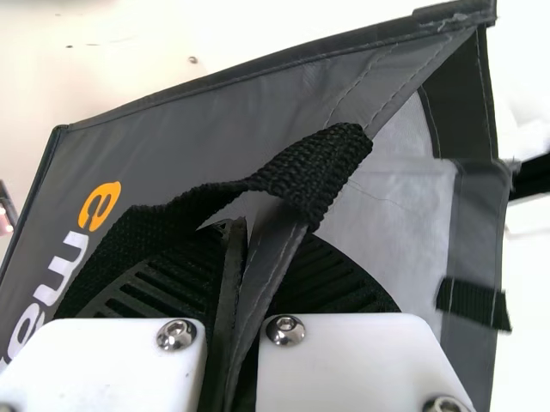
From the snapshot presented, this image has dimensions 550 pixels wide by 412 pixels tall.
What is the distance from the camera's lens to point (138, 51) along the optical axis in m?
0.59

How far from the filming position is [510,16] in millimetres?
360

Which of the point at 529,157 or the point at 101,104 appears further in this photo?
the point at 101,104

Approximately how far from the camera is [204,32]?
621mm

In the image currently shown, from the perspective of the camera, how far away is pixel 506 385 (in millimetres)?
438

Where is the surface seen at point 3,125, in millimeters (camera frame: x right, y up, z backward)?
(-358, 105, -439)

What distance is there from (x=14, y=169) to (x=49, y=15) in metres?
0.27

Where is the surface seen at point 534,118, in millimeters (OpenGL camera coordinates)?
(252, 85, -324)

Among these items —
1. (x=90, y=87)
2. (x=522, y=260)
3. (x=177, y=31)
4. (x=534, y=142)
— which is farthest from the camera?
(x=177, y=31)

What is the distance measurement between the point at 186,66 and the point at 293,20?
0.25m

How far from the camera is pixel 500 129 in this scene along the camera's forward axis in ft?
1.12

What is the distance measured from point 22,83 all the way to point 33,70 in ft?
0.09

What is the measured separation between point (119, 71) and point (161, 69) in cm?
7.3

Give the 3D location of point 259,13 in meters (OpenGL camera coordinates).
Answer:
(-0.024, 0.296, -0.515)

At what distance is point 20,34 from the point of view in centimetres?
48.8

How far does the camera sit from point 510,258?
0.38 meters

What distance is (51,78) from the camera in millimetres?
493

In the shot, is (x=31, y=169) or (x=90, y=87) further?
(x=90, y=87)

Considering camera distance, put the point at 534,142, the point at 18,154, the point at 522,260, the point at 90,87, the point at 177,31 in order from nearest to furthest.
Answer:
the point at 534,142 → the point at 522,260 → the point at 18,154 → the point at 90,87 → the point at 177,31

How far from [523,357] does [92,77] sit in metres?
0.72

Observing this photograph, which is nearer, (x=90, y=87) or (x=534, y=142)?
(x=534, y=142)

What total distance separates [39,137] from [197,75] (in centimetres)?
29.7

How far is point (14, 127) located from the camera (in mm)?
445
